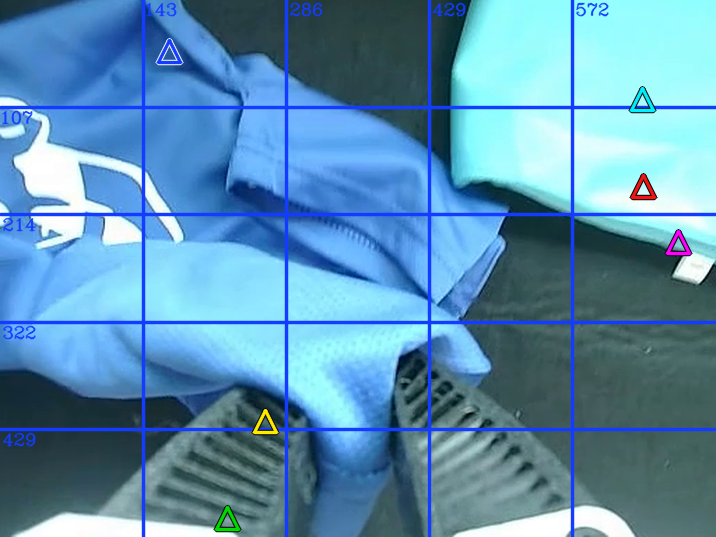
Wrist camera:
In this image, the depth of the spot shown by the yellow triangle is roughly 10cm.
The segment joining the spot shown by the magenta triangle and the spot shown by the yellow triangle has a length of 24cm.
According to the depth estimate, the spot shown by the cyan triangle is 28cm from the camera.
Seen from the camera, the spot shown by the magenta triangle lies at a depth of 28cm.
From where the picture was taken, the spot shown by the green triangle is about 9cm away.
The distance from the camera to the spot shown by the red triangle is 27cm.
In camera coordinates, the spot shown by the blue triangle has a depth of 27cm.
